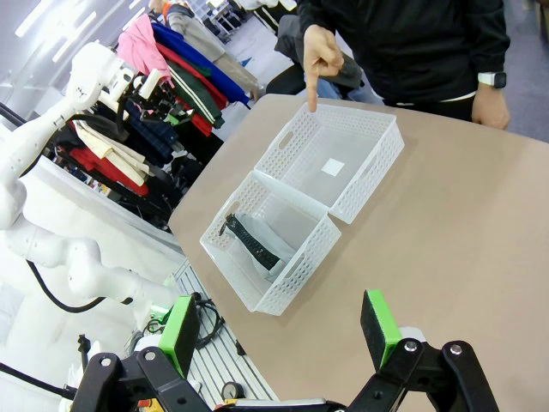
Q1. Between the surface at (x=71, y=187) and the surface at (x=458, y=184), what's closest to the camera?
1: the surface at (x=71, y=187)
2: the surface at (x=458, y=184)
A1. 2: the surface at (x=458, y=184)

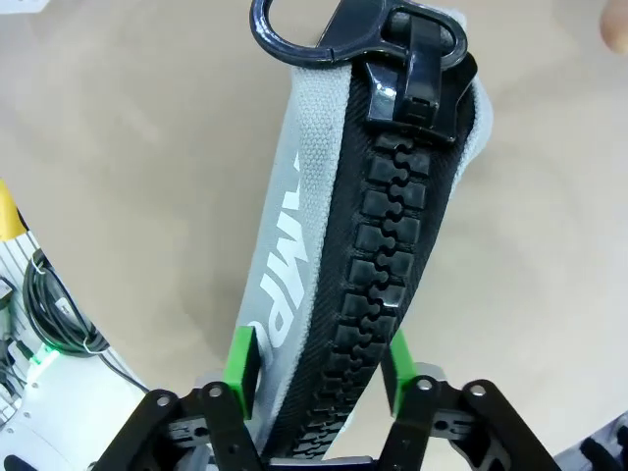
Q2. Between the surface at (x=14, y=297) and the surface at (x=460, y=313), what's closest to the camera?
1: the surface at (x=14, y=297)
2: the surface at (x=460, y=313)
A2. 2: the surface at (x=460, y=313)

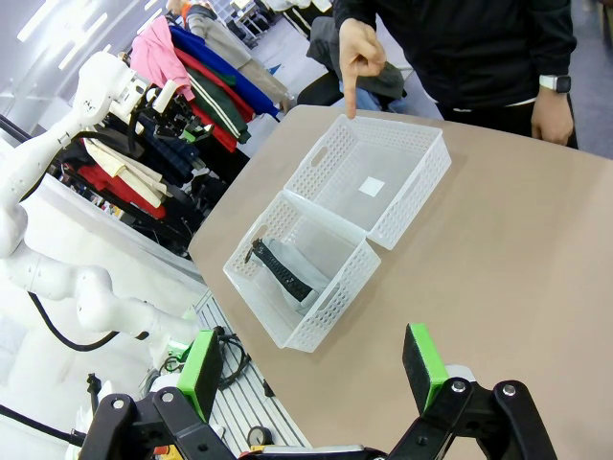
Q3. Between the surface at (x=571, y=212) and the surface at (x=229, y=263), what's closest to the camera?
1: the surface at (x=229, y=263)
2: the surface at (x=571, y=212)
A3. 2: the surface at (x=571, y=212)

